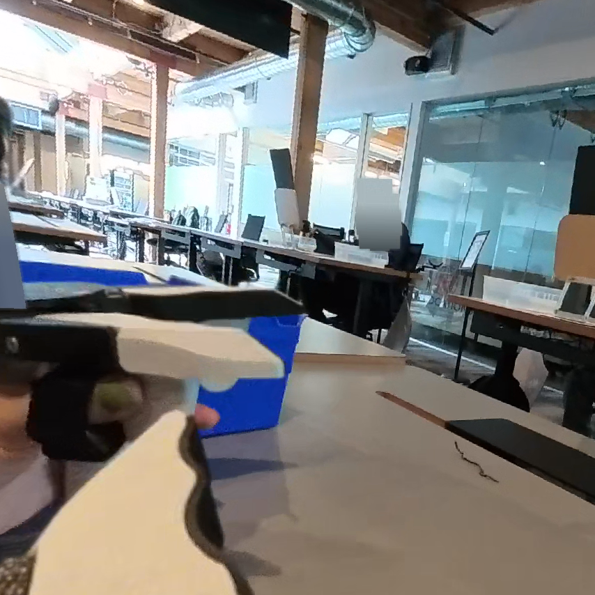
larger camera distance the point at x=81, y=518 or the point at x=333, y=8 = point at x=333, y=8
the point at x=359, y=315 z distance from camera (mm) = 3680
the point at x=591, y=378 camera range (mm) = 2152
the point at x=338, y=487 depth (mm) = 386
